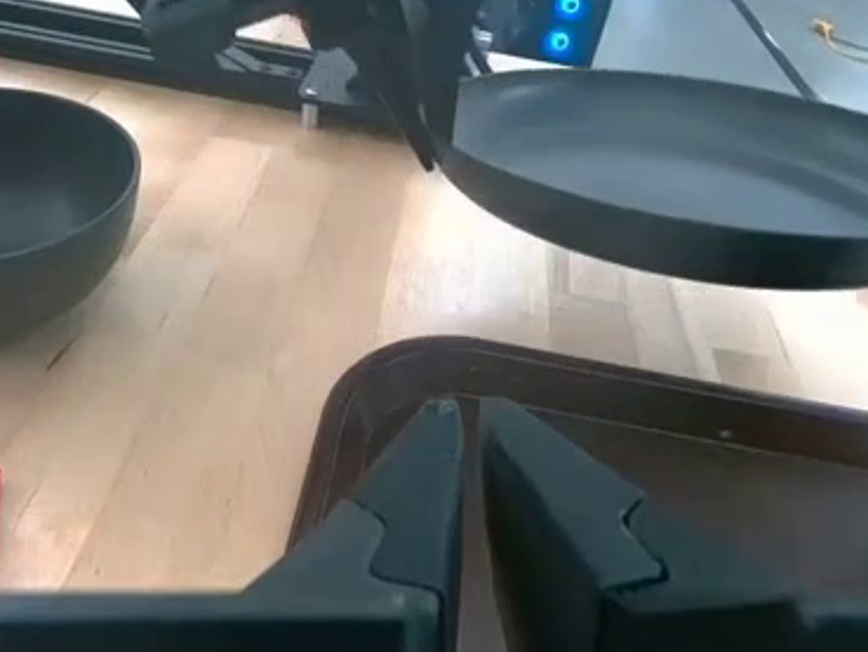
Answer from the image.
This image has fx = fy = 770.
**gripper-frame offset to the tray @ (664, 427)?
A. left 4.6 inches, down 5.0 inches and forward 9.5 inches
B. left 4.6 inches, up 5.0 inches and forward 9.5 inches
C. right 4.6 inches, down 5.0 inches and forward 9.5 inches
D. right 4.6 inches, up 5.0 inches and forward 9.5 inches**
C. right 4.6 inches, down 5.0 inches and forward 9.5 inches

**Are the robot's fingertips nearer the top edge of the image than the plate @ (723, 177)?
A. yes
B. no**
B. no

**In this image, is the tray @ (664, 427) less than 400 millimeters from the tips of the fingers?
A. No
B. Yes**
B. Yes

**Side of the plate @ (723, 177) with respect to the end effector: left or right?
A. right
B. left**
A. right

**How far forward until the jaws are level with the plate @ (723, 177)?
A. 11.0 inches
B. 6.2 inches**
A. 11.0 inches

